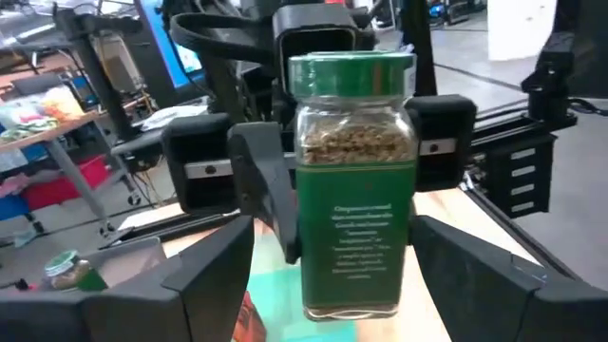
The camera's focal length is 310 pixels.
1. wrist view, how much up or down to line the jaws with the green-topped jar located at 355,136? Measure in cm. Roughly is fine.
Target offset 3 cm up.
